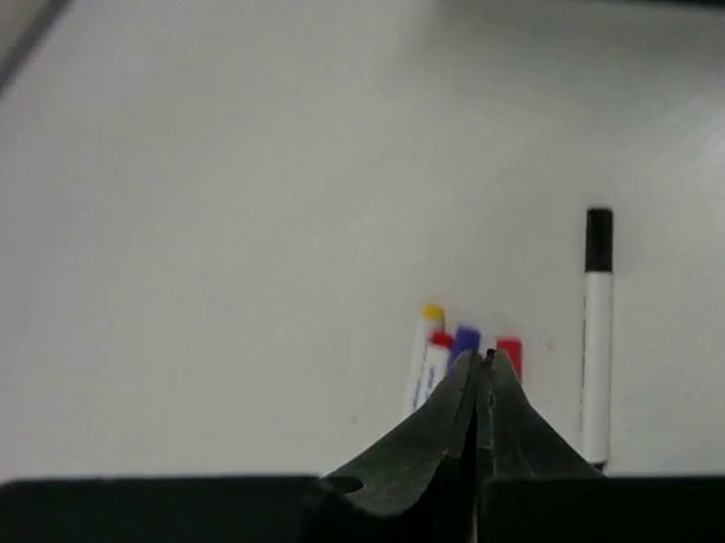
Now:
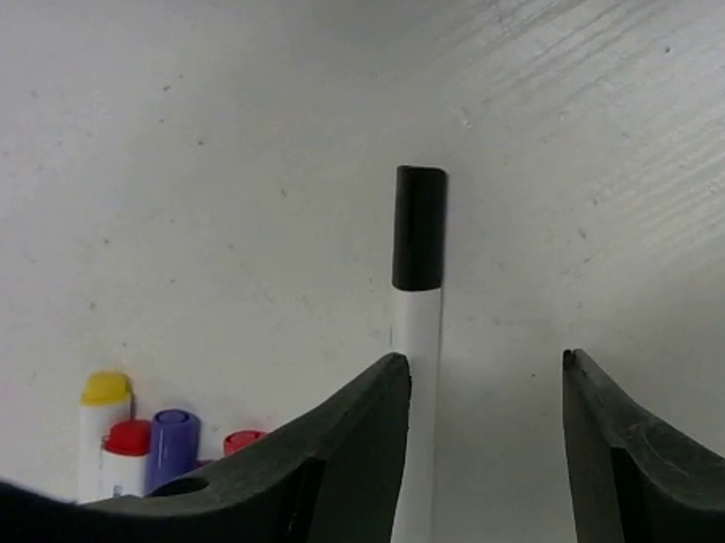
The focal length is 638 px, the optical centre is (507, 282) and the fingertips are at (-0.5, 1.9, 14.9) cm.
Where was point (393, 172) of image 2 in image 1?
[586, 211]
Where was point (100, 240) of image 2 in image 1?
[436, 236]
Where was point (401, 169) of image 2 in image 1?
[588, 210]
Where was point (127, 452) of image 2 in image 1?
[440, 345]
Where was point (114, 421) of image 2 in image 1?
[434, 330]
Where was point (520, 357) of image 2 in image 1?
[658, 307]
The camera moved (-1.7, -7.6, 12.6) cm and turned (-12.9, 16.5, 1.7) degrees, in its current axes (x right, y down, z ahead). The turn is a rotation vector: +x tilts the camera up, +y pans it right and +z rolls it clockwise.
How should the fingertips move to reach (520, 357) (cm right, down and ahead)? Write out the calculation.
Same point in image 1: (658, 307)
Lens distortion: small
Corrected for the turn = (658, 307) rotated by (12.9, -16.5, -1.7) degrees = (470, 160)
Disparity in y = 160 − 357 = -197 px
Pixels from centre = 160 − 282 = -122 px
Depth = (focal length × move down − pixels from centre × move ahead) / disparity = (638 × (-7.6) − (-122) × 12.6) / (-197) = (-4848.8 − (-1537.2)) / (-197) = -3311.6 / (-197) = 16.8 cm
Right of the camera = (x − centre x) × depth / focal length = (520 − 507) × 16.8 / 638 = 0.3 cm
Down from the camera = (y − centre y) × depth / focal length = (357 − 282) × 16.8 / 638 = 2.0 cm
From the fingertips = (right, down, depth) − fingertips = (0.3, 2.0, 16.8) − (-0.5, 1.9, 14.9) = (0.8, 0.1, 1.9) cm
Would closing now pinch that exact spot? maybe
